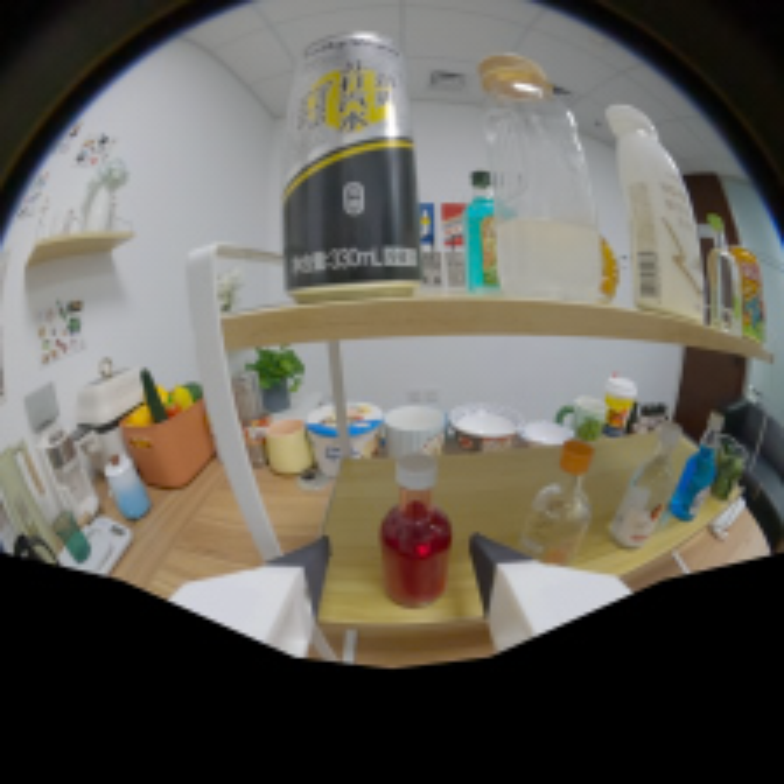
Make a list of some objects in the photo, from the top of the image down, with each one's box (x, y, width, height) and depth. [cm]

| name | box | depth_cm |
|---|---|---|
| clear glass bottle | [462, 172, 35, 118] | 19.2 |
| green potted plant | [245, 343, 59, 70] | 126.5 |
| yellow cup | [606, 396, 28, 38] | 56.5 |
| orange basket | [119, 399, 95, 91] | 46.2 |
| yellow cup | [266, 420, 49, 52] | 54.3 |
| white bowl | [518, 420, 56, 24] | 60.2 |
| clear bottle with orange cap | [522, 441, 73, 126] | 13.4 |
| red liquid bottle | [378, 455, 74, 154] | 13.2 |

